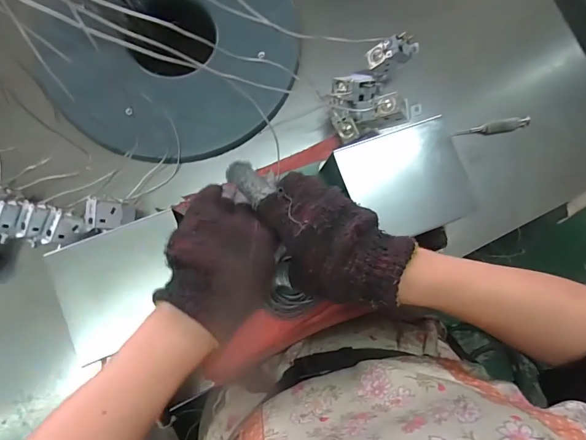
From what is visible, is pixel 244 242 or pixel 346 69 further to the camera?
pixel 346 69

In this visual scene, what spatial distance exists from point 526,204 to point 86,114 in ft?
1.808

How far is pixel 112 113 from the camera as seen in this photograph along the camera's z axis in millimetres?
464

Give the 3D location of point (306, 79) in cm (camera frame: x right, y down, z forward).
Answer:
(1.8, -18.3, 49.9)

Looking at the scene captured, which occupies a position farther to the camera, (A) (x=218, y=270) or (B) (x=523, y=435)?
(A) (x=218, y=270)

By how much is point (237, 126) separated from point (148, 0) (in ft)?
0.586

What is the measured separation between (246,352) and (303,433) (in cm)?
19.3

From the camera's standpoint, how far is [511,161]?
0.506 metres

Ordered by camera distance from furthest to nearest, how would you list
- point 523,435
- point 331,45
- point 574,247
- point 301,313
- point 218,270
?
point 574,247
point 331,45
point 301,313
point 218,270
point 523,435

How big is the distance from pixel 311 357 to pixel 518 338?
188mm

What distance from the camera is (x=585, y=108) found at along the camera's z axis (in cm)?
51.6

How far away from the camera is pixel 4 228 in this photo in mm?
396

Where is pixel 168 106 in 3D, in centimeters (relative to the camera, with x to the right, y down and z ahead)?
(-15.7, -14.4, 48.2)

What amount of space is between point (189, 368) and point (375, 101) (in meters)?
0.330

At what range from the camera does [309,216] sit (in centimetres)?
32.7

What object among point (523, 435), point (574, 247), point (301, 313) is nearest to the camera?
point (523, 435)

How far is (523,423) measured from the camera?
21.6cm

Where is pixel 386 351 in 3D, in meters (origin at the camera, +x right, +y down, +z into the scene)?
(0.093, 0.132, 0.384)

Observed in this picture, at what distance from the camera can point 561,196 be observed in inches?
19.45

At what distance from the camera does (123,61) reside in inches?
18.81

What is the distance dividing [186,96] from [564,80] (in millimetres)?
502

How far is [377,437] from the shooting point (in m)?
0.227

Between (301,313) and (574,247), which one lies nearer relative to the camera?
(301,313)
